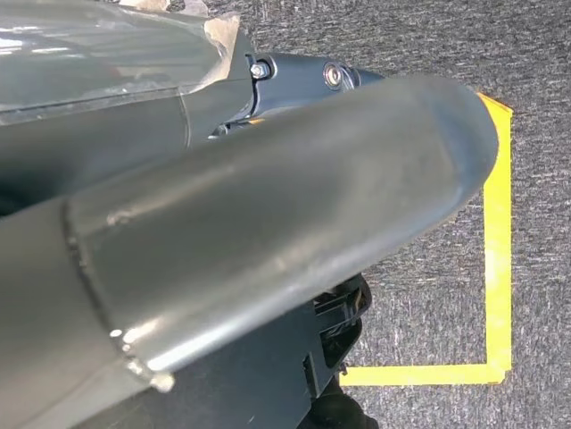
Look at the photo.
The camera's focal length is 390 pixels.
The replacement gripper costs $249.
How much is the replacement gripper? $249
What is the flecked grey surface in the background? It looks like a carpet.
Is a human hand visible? No, there is no human hand in view.
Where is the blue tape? The tape is yellow, at the right.
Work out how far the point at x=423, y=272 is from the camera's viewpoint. Around 53 cm.
